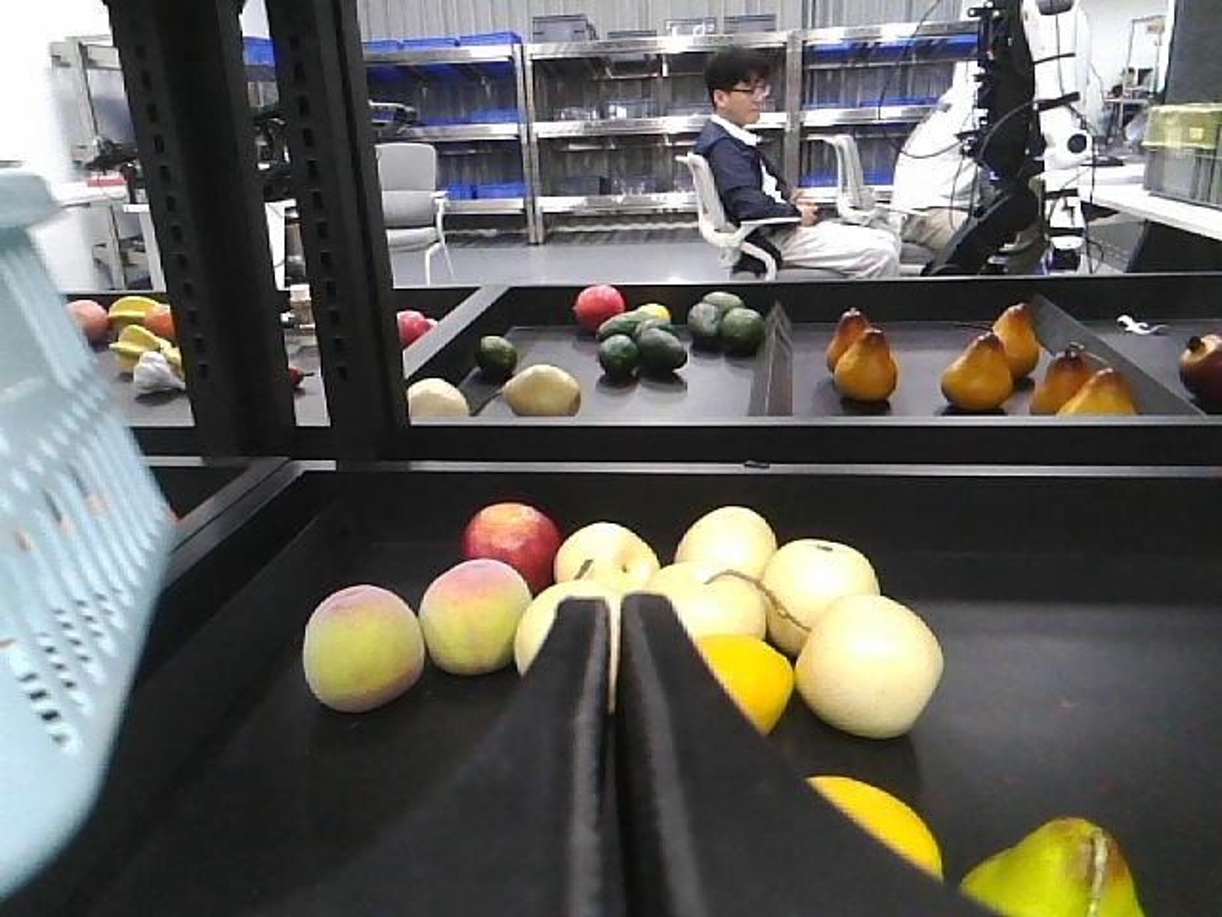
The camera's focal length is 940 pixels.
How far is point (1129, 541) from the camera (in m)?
0.761
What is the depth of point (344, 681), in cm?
58.6
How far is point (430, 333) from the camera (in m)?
1.285
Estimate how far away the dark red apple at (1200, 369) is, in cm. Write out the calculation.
Actual size: about 6.8 cm
Opposite edges: (1200, 337), (1200, 396)
Apparent size = 396 - 337 = 59 px
Distance from the camera = focal length * actual size / apparent size = 940 * 6.8 / 59 = 108.3 cm
